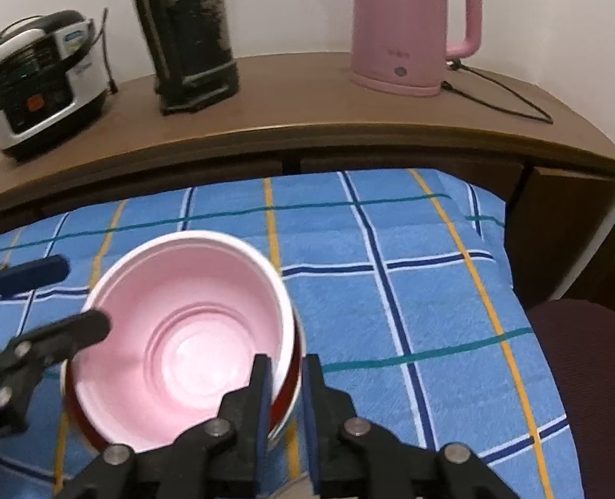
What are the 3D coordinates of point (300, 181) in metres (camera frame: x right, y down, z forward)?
(-0.007, -0.071, 0.330)

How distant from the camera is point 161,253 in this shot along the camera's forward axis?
0.169 metres

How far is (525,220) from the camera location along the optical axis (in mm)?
454

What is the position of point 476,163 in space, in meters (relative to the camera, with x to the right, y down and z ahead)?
(0.228, -0.119, 0.384)

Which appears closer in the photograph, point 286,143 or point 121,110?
point 286,143

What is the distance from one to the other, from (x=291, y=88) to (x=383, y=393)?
1.324 ft

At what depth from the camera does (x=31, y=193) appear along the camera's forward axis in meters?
0.304

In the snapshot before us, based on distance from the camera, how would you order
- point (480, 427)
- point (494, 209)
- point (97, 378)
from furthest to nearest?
point (494, 209)
point (480, 427)
point (97, 378)

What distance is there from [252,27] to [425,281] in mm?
616

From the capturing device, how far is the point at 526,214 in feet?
1.455

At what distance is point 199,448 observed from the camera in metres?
0.064

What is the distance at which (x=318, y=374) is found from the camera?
4.06 inches

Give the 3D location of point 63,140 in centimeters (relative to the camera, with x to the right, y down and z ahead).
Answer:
(-36.0, -17.8, 36.7)

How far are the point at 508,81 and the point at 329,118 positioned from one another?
59.8 centimetres

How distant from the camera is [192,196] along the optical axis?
12.40 inches

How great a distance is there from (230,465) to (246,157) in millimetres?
328

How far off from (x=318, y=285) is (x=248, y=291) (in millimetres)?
75

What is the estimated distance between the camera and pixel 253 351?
0.584 feet

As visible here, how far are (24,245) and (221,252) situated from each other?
302 millimetres

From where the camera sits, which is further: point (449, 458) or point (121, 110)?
point (121, 110)

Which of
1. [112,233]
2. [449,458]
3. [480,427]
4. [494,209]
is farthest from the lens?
[494,209]

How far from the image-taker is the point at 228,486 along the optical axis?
0.059 metres
